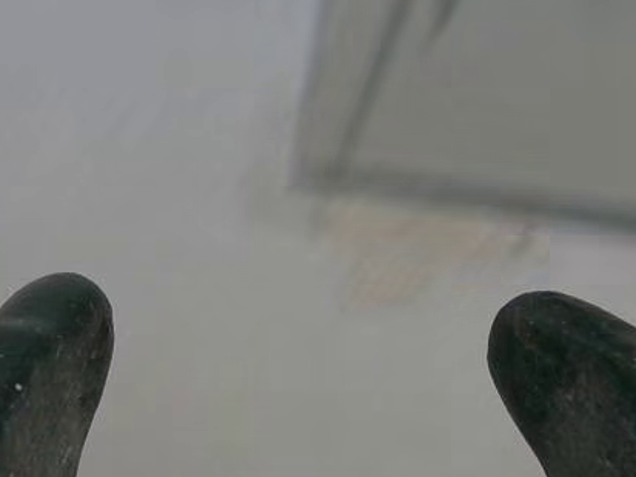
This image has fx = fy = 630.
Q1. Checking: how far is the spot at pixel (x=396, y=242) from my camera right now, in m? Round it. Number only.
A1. 0.25

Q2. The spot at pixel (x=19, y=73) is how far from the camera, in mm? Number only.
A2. 226

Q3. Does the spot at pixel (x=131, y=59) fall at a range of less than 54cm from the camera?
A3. Yes.

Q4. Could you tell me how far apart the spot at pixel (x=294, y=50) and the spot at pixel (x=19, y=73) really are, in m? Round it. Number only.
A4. 0.10

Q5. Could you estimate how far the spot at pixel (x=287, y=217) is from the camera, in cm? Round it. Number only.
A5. 25

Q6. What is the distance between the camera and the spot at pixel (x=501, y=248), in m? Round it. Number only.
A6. 0.25

